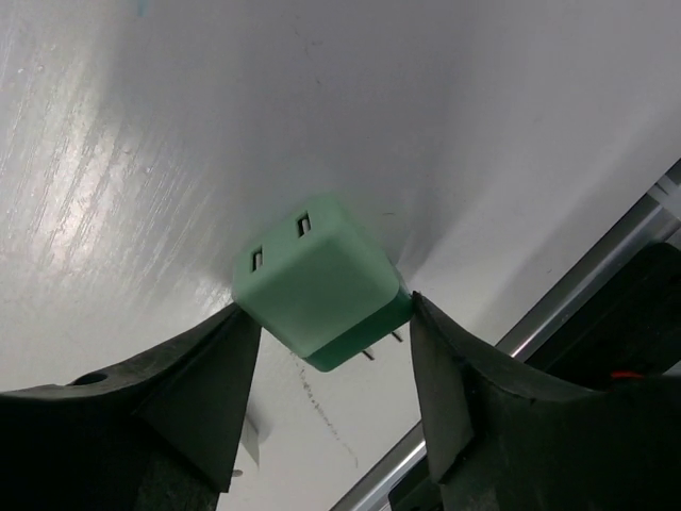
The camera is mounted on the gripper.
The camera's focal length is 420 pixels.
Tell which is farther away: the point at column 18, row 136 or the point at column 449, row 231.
the point at column 449, row 231
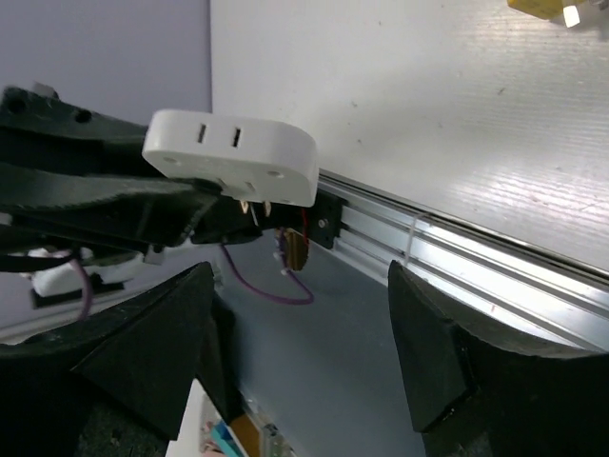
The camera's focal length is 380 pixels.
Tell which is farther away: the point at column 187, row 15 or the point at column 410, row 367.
the point at column 187, row 15
